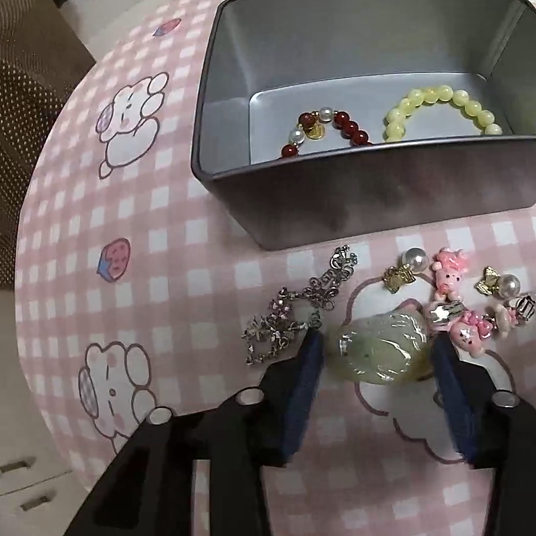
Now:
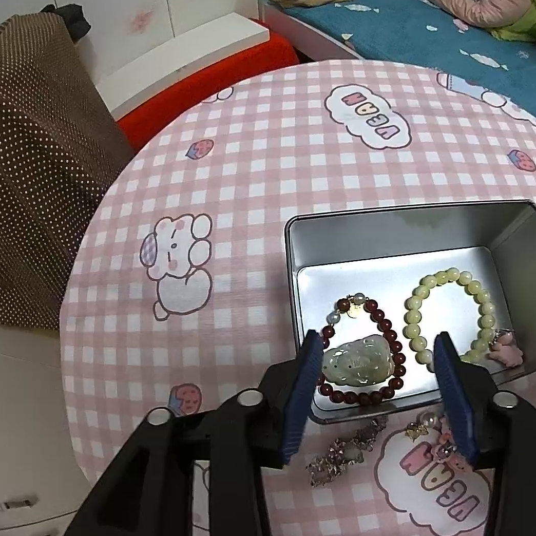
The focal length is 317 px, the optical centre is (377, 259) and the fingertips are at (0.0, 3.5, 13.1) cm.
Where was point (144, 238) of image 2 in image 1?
[102, 111]
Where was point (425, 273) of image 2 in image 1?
[410, 88]
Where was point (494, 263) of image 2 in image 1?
[491, 91]
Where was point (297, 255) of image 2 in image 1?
[245, 65]
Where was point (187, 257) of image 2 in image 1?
[139, 112]
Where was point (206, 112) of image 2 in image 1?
[176, 1]
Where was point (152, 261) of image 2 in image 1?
[106, 126]
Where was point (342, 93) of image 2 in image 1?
out of view
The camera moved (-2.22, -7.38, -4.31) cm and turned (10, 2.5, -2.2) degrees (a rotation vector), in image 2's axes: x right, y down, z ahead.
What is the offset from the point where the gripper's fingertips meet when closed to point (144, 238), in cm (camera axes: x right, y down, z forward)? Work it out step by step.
Same point in image 1: (102, 111)
Lens distortion: too large to triangulate
Depth: about 19.4 cm
Right of the camera: about -18.0 cm
Down from the camera: about -1.6 cm
From the fingertips = (right, down, depth) - fingertips = (-18.0, -1.6, 19.4) - (0.0, 3.5, 13.1) = (-18.0, -5.1, 6.3) cm
Is that point where the fingertips would close? no
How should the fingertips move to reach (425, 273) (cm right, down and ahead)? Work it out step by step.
Same point in image 1: (410, 88)
Lens distortion: too large to triangulate
Depth: about 21.5 cm
Right of the camera = (x - centre x) * depth / focal length = (425 - 377) * 21.5 / 317 = 3.3 cm
Down from the camera = (y - centre y) * depth / focal length = (273 - 259) * 21.5 / 317 = 0.9 cm
From the fingertips = (right, down, depth) - fingertips = (3.3, 0.9, 21.5) - (0.0, 3.5, 13.1) = (3.3, -2.6, 8.4) cm
Is that point where the fingertips would close? no
